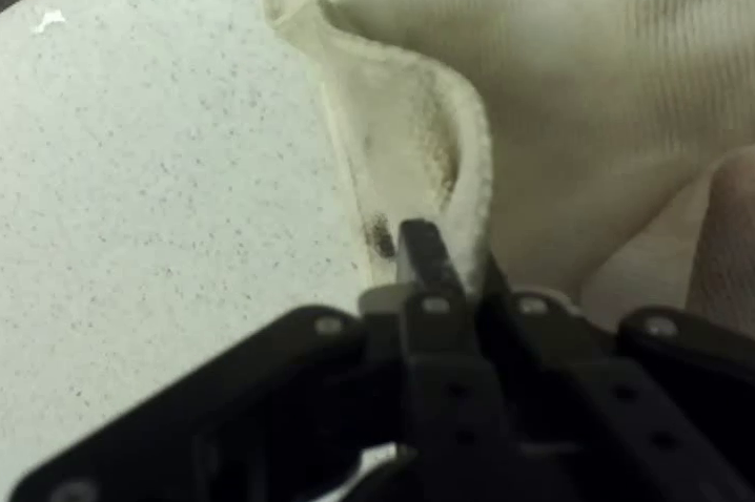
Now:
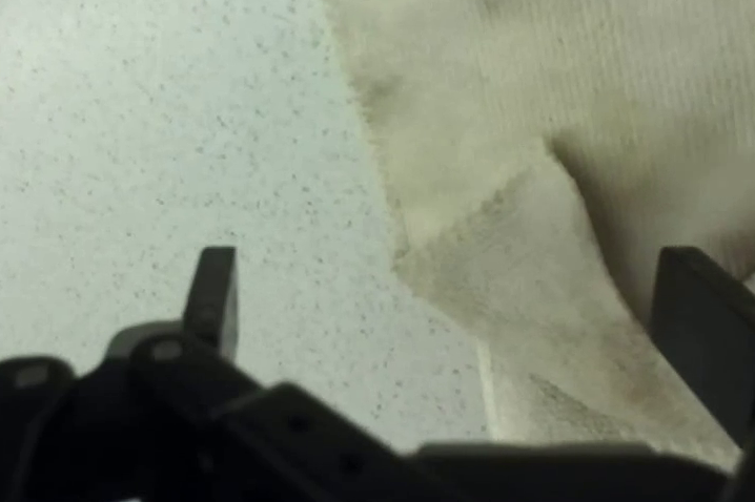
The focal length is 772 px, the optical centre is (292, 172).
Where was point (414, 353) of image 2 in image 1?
hidden
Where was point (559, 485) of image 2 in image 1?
on the gripper
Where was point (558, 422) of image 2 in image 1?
hidden
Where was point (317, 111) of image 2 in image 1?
[251, 163]
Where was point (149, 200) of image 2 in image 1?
[92, 237]
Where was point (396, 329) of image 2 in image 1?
hidden
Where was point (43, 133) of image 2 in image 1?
out of view
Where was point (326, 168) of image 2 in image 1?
[257, 214]
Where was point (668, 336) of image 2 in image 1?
on the gripper
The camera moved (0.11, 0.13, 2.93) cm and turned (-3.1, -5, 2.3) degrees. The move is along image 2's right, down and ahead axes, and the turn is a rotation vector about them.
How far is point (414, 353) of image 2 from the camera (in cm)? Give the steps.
In image 1: hidden, so can't triangulate
Depth by eye ≈ 25.5 cm
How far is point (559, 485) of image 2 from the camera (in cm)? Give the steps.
In image 1: it moves with the camera, so can't triangulate
Depth by eye ≈ 9.0 cm
